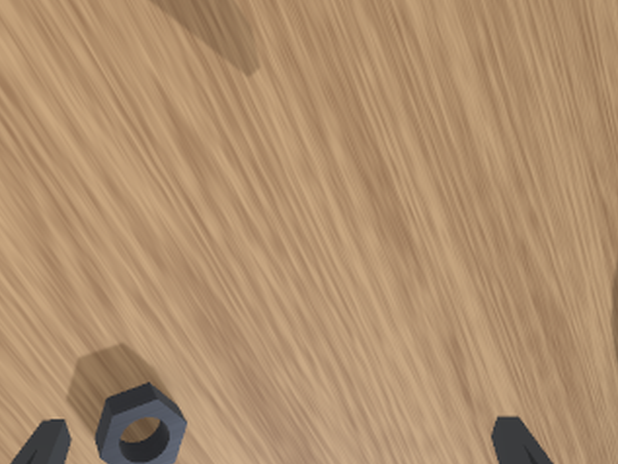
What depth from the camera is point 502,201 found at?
0.201 m

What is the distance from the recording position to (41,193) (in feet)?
0.456

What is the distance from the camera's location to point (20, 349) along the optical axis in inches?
5.68

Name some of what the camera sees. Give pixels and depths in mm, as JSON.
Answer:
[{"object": "nut", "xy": [145, 449], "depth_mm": 159}]

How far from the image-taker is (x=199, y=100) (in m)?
0.150

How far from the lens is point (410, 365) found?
0.199 metres

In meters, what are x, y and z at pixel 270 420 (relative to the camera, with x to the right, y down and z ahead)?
(-0.011, 0.055, 0.179)

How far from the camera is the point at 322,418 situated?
188 mm

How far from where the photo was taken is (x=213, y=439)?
0.172m

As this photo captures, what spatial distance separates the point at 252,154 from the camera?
0.159 metres
